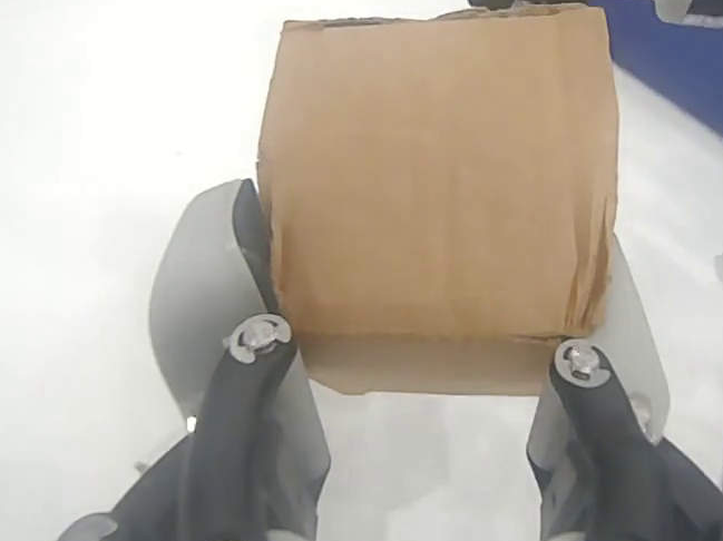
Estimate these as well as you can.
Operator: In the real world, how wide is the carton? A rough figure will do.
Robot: The width across the carton works out to 78 millimetres.
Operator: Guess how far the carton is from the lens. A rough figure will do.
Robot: In this image, the depth of the carton is roughly 116 millimetres.
